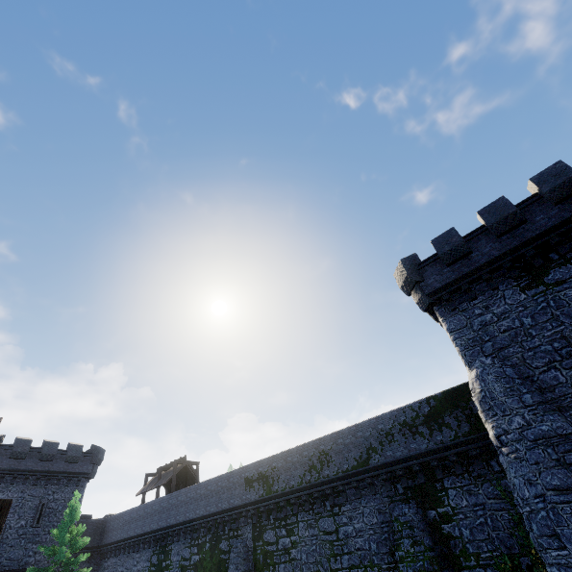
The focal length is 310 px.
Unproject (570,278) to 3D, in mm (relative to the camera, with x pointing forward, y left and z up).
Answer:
(13252, -12039, 288)

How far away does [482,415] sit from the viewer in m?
13.0

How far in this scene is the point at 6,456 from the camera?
30.1m

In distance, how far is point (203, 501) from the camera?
2568 cm

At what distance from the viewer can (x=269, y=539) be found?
20592 millimetres

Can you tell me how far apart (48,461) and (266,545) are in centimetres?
2701

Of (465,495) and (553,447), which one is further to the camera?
(465,495)

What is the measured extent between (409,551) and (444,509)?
103 inches

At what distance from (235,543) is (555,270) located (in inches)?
1030

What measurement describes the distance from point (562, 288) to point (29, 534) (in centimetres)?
4637

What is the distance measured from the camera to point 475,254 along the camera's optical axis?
629 inches

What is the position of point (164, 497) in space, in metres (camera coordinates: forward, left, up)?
(29.40, 11.90, -20.83)

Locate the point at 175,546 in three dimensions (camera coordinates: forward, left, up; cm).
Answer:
(2630, 975, -2303)

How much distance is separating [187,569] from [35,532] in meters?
17.3

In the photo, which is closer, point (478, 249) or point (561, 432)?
point (561, 432)

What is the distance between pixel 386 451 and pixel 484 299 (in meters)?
9.97

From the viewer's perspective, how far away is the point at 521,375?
12.9 m

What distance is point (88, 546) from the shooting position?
3300 centimetres

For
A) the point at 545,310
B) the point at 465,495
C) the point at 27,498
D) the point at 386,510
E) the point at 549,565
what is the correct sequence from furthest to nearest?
1. the point at 27,498
2. the point at 386,510
3. the point at 465,495
4. the point at 545,310
5. the point at 549,565

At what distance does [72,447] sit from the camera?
3405 cm

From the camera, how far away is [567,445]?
10.8 metres

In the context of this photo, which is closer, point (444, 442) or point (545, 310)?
point (545, 310)

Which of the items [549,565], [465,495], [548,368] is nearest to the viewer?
[549,565]
